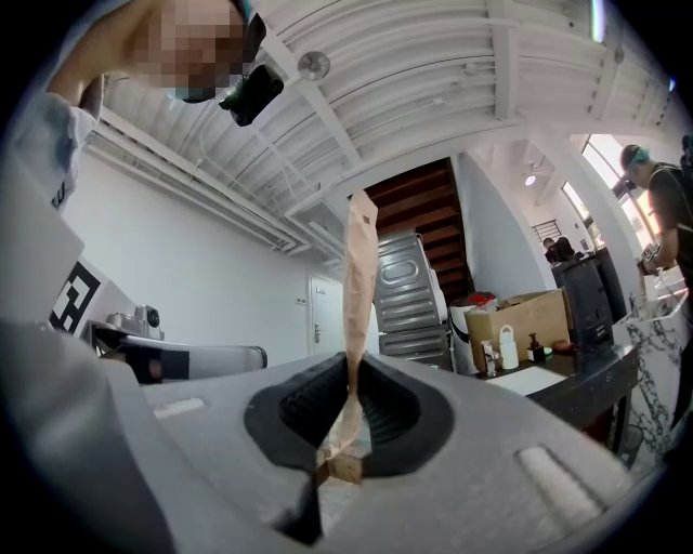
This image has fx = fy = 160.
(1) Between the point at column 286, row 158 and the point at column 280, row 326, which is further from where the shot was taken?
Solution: point at column 280, row 326
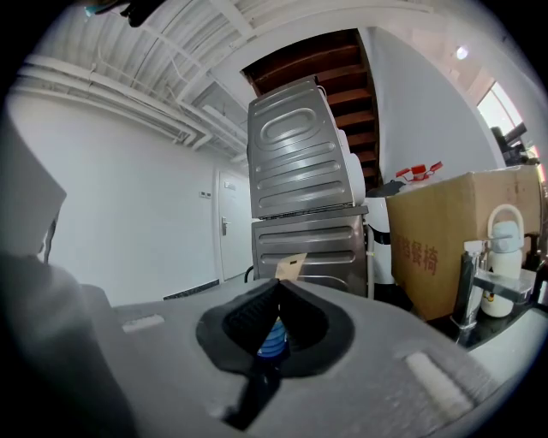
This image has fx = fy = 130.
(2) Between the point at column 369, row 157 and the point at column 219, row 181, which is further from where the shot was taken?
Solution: point at column 219, row 181
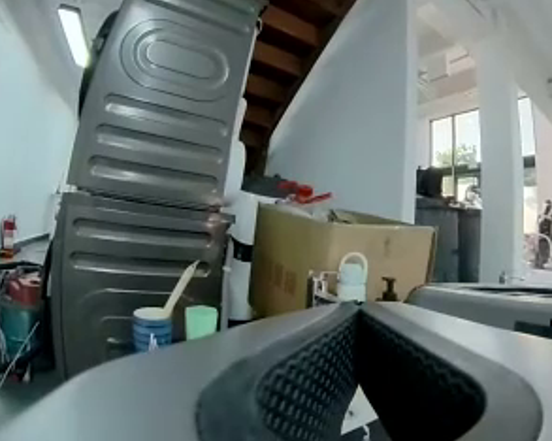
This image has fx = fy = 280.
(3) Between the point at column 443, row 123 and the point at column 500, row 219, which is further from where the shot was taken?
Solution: point at column 443, row 123
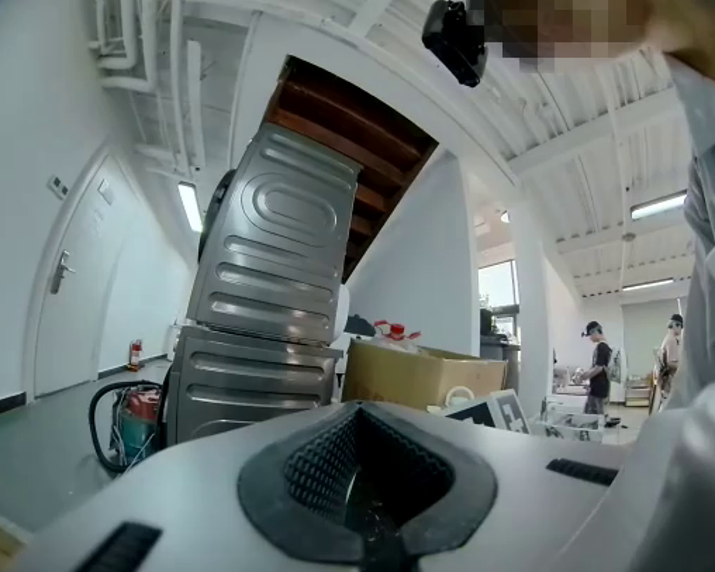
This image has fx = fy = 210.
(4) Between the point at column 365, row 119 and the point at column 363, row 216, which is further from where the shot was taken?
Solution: point at column 363, row 216
